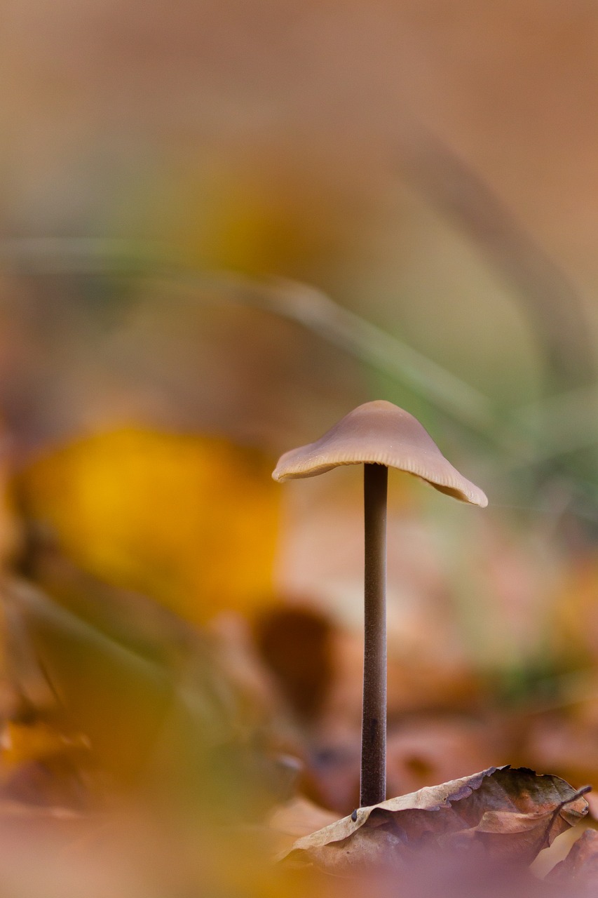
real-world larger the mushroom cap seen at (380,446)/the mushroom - The mushroom
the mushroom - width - 3.1 cm
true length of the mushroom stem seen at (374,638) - 4.9 cm
